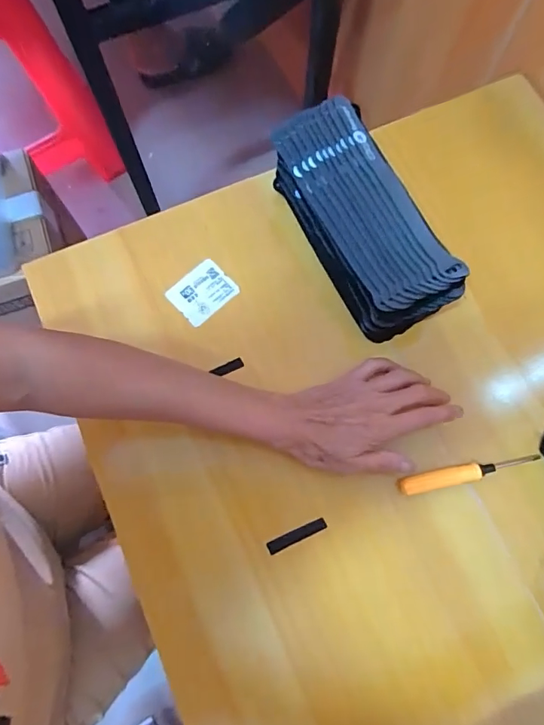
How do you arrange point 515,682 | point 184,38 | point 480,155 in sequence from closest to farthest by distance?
point 515,682
point 480,155
point 184,38

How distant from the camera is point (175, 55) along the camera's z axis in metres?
1.12

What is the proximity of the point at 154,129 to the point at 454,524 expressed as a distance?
4.217ft

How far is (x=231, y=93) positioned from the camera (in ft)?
3.90

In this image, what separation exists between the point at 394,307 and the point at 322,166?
0.14 meters

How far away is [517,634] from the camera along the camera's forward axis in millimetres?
383

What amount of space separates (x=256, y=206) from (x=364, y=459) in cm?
30.9

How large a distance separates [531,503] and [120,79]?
4.398 feet

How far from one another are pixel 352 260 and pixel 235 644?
344 millimetres

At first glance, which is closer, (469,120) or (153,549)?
(153,549)

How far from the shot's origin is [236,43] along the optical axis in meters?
1.06

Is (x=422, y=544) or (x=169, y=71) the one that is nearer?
(x=422, y=544)

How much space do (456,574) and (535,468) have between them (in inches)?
4.64

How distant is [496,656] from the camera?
379 millimetres

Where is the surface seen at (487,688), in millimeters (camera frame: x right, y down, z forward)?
(174, 264, 372)

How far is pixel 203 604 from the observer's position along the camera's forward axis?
1.338 feet

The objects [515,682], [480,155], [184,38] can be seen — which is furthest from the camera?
[184,38]

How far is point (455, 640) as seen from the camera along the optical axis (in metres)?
0.38

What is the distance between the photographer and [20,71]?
1.17 meters

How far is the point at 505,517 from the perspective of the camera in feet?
1.34

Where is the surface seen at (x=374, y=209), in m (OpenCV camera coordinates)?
(0.089, -0.132, 0.398)

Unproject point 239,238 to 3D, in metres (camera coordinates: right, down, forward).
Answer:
(-0.039, -0.151, 0.558)

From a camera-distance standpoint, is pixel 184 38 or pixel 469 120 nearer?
pixel 469 120
